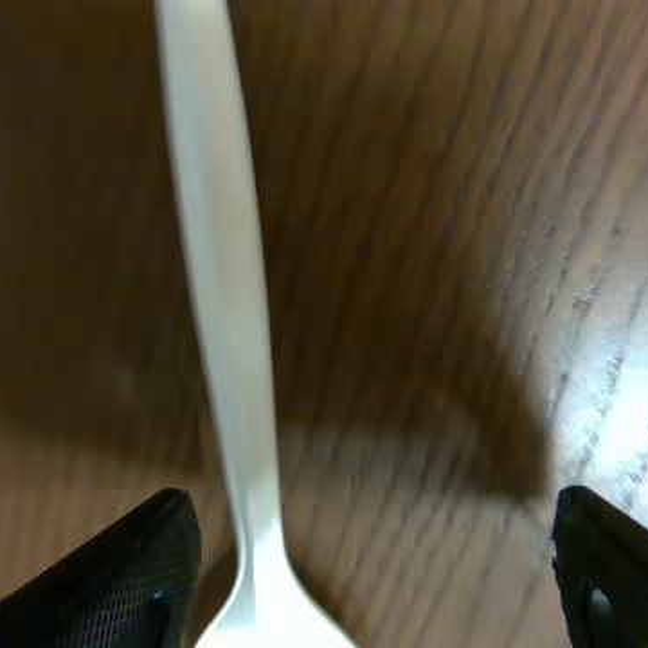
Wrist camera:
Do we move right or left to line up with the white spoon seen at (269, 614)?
Left.
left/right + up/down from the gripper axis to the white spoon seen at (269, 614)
Left: 1.8 cm, down: 2.7 cm.
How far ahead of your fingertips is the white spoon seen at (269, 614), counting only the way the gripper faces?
0.6 cm.
